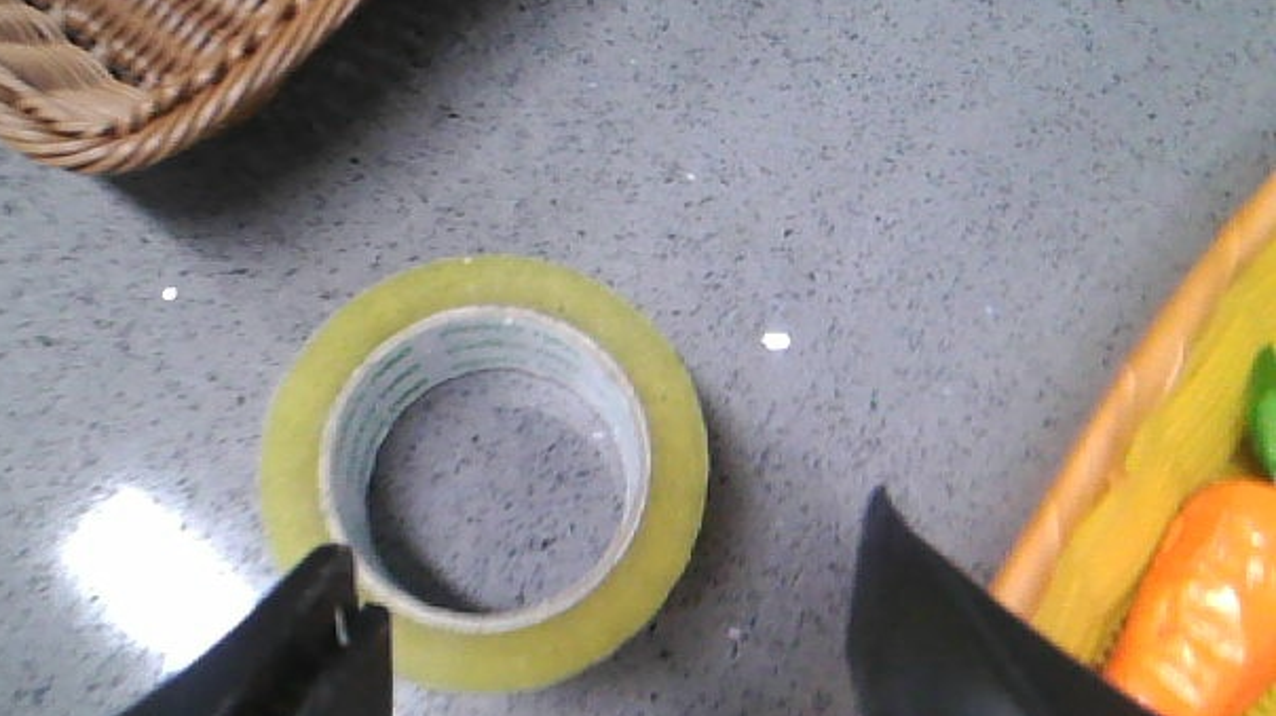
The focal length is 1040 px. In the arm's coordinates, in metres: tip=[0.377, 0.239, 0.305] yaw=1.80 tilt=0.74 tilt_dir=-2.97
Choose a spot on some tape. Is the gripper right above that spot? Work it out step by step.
Tape: at (486, 472)
Where the gripper would land: (583, 694)
Offset right in the picture ≈ -0.028 m
Offset up in the picture ≈ 0.062 m
Picture right, in the arm's axes = (cos(yaw), sin(yaw)) = (cos(1.80), sin(1.80)) = (-0.227, 0.974)
Picture up, in the arm's axes = (-sin(yaw), cos(yaw)) = (-0.974, -0.227)
Move = offset right × picture right + offset up × picture up = -0.028 × (-0.227, 0.974) + 0.062 × (-0.974, -0.227) = (-0.054, -0.041) m
Target = tip + move = (0.377, 0.239) + (-0.054, -0.041) = (0.323, 0.198) m
Distance to move = √((-0.054)² + (-0.041)²) = 0.068 m
Lined up (within 0.02 m)? 0.068 ≥ 0.02, so no
